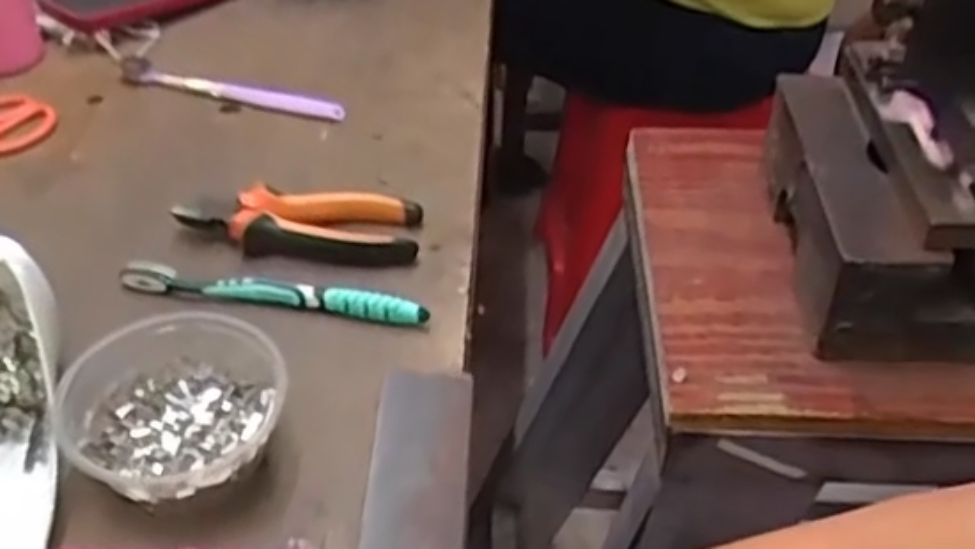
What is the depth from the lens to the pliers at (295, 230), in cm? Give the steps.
Opposite edges: (173, 206), (415, 227)
True span across the view ~ 15.4 cm
Apparent span = sqrt((415 - 173)**2 + (227 - 206)**2) = 243 px
Focal length ~ 1030 px
Distance from the camera = focal length * true span / apparent span = 1030 * 15.4 / 243 = 65.3 cm
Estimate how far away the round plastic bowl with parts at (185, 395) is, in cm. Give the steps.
Opposite edges: (55, 403), (285, 403)
True span across the view ~ 11.4 cm
Apparent span = 285 - 55 = 230 px
Distance from the camera = focal length * true span / apparent span = 1030 * 11.4 / 230 = 51.1 cm
